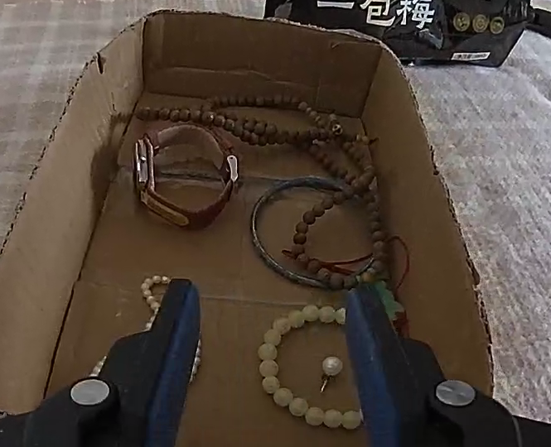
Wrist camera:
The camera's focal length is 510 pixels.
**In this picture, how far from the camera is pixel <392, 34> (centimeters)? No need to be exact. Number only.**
39

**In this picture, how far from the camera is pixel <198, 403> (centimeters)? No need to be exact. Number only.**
20

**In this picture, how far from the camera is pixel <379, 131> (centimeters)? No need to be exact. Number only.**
31

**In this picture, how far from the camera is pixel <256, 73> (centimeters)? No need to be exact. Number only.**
32

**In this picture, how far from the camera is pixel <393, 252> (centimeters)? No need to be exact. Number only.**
26

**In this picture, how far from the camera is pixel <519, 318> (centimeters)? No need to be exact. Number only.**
25

